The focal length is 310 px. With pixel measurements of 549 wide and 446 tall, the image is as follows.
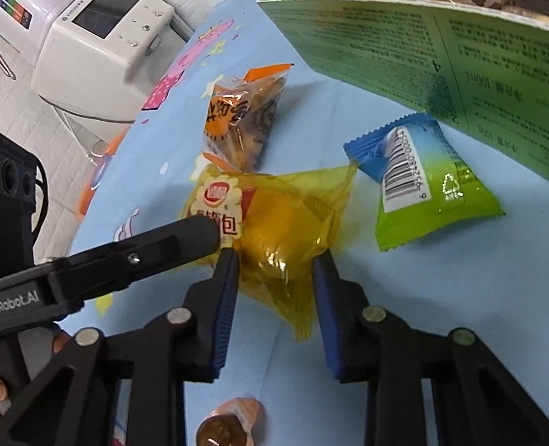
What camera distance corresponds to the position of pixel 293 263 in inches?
4.18

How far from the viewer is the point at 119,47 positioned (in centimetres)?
49.4

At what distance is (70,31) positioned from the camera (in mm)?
431

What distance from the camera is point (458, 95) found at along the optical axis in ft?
0.310

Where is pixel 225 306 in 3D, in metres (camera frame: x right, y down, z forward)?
(-0.015, 0.026, 0.091)

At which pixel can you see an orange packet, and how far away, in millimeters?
(241, 121), 176 millimeters

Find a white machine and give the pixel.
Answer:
(87,32)

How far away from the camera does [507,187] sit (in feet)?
0.311

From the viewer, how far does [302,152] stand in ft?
0.578

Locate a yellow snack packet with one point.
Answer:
[280,216]

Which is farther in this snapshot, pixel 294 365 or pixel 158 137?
pixel 158 137

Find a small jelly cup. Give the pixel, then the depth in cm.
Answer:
[224, 438], 11.3 cm

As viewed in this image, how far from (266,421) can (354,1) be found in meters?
0.178

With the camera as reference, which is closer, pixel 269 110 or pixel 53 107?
pixel 269 110

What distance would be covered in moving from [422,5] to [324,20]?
0.068 meters

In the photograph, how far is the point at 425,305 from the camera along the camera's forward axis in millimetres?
101

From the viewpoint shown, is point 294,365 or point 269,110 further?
point 269,110

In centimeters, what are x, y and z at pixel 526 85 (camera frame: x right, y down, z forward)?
(7.4, -3.6, 5.9)

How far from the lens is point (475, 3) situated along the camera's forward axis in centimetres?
8.6

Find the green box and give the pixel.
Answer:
(534, 57)

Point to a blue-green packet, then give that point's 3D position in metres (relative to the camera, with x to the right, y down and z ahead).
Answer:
(420, 180), at (0.051, -0.014, 0.098)

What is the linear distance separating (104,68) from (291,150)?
58.2 cm

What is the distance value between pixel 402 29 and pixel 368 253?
9.0cm
